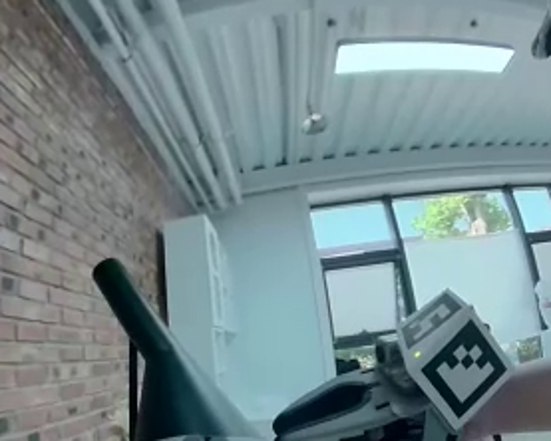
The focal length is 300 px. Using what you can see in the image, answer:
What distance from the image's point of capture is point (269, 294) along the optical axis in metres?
2.796

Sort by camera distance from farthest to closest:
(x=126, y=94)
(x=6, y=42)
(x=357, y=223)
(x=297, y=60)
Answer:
(x=357, y=223) > (x=297, y=60) > (x=126, y=94) > (x=6, y=42)

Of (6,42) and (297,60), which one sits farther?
(297,60)

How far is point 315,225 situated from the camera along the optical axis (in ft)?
11.000

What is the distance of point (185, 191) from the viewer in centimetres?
272.8

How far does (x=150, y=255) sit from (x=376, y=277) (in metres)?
2.400

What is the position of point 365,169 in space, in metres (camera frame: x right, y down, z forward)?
(0.934, -0.538, 3.270)

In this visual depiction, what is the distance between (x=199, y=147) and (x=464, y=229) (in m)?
3.040

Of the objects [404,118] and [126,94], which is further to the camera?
[404,118]

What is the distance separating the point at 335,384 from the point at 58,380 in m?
0.819

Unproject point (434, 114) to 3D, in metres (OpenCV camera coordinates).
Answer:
(1.527, -1.042, 2.882)

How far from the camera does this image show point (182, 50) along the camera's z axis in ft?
4.657

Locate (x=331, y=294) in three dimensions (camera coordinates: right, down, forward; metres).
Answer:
(0.584, 0.742, 3.064)

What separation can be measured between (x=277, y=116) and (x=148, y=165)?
1.278 meters

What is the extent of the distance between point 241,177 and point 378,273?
1.744 m

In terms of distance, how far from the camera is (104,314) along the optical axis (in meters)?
0.970

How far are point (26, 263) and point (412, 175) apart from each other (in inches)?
137.51

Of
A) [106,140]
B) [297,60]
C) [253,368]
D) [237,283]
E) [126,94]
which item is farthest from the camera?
[237,283]

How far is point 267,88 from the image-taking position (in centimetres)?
233.3

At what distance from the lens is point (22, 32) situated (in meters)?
0.748

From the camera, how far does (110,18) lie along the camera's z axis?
3.745 feet

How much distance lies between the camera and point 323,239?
329.0cm

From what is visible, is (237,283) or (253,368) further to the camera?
(237,283)
